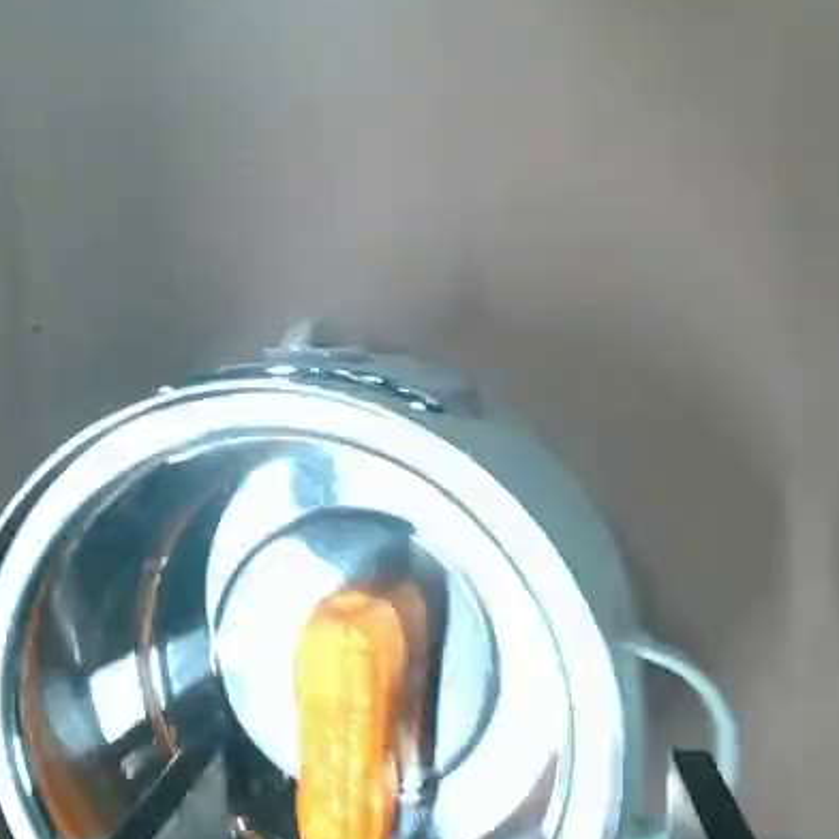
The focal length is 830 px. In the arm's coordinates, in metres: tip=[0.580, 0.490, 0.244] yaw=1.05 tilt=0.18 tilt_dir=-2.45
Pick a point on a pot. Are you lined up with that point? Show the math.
Pot: pixel (600, 666)
Spot straight below the gripper: (566, 563)
Offset right in the picture ≈ 0.022 m
Offset up in the picture ≈ -0.009 m
Picture right, in the arm's axes = (cos(yaw), sin(yaw)) = (cos(1.05), sin(1.05)) = (0.498, 0.867)
Picture up, in the arm's axes = (-sin(yaw), cos(yaw)) = (-0.867, 0.498)
Move = offset right × picture right + offset up × picture up = 0.022 × (0.498, 0.867) + (-0.009) × (-0.867, 0.498) = (0.019, 0.015) m
Target = tip + move = (0.580, 0.490) + (0.019, 0.015) = (0.599, 0.505) m
Distance to move = √(0.019² + 0.015²) = 0.024 m
Lined up (within 0.02 m)? 0.024 ≥ 0.02, so no
